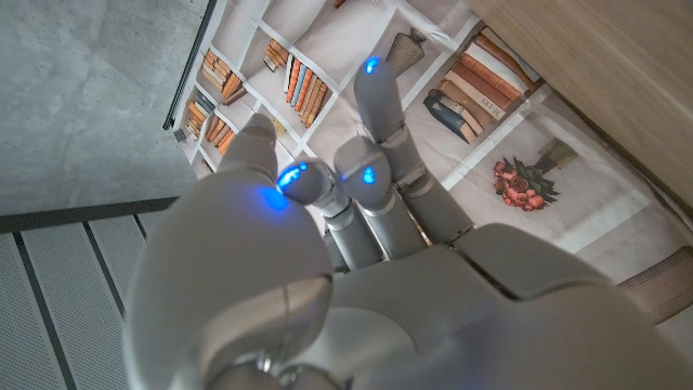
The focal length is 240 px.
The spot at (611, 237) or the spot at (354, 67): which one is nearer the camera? The spot at (611, 237) is nearer.
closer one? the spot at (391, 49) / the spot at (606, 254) It's the spot at (606, 254).
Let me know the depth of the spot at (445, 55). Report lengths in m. Depth: 0.463 m.
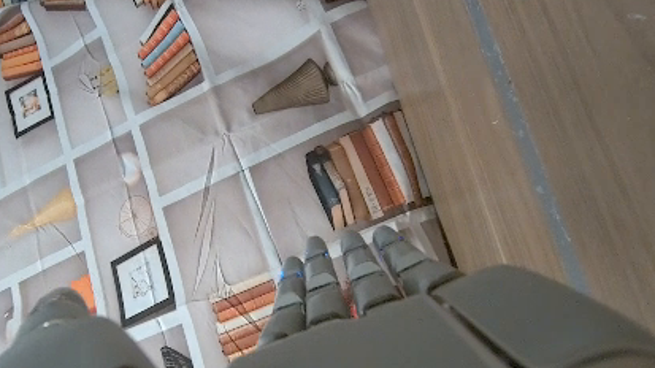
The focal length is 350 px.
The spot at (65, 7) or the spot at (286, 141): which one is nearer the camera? The spot at (286, 141) is nearer.
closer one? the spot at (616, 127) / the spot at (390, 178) It's the spot at (616, 127).
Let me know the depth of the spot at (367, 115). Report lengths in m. Depth: 0.560 m.
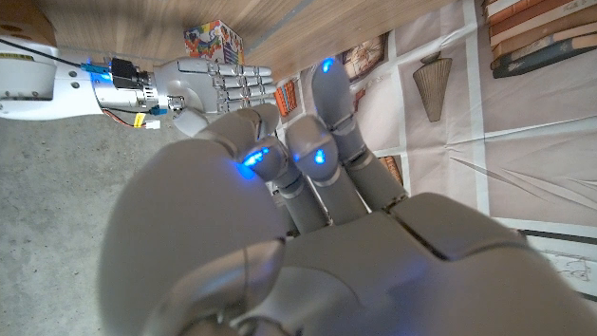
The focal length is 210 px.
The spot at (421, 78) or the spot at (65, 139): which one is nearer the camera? The spot at (421, 78) is nearer.
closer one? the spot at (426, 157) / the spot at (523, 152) It's the spot at (523, 152).
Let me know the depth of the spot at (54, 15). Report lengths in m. Depth: 0.338 m.
